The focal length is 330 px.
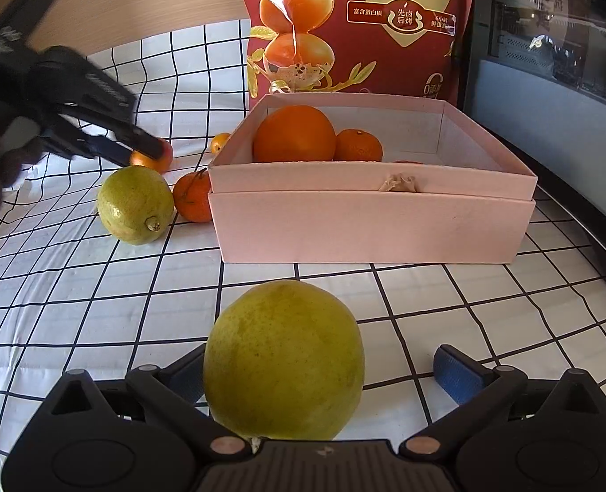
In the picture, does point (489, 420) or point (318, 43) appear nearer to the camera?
point (489, 420)

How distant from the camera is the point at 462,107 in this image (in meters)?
0.379

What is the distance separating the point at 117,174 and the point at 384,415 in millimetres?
231

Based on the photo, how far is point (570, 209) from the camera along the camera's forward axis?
0.214m

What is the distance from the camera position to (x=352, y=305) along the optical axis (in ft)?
0.599

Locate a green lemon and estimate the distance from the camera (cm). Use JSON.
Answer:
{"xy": [135, 205], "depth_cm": 20.7}

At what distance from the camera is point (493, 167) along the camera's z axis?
22.4cm

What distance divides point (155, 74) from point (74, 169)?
0.175 metres

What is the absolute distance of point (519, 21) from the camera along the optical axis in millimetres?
282

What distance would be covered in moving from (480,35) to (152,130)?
443 millimetres

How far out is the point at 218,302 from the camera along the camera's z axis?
0.619ft

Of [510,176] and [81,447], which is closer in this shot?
[81,447]

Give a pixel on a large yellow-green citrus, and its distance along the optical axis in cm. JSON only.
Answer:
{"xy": [284, 362], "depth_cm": 8.9}

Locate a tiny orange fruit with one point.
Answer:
(220, 142)

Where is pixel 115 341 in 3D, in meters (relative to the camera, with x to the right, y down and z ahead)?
(-0.111, 0.053, 0.166)

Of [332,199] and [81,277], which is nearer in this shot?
[332,199]

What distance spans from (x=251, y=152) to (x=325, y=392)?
0.716ft

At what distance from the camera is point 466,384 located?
9.3 centimetres

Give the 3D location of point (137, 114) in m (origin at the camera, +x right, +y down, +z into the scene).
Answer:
(-0.216, -0.174, 0.368)

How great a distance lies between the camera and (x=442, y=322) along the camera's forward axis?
16.8 centimetres

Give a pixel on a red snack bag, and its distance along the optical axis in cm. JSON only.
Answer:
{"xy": [357, 33], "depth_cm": 29.6}

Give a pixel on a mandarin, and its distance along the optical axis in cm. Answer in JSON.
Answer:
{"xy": [360, 145], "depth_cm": 28.6}

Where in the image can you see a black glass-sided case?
(588, 126)
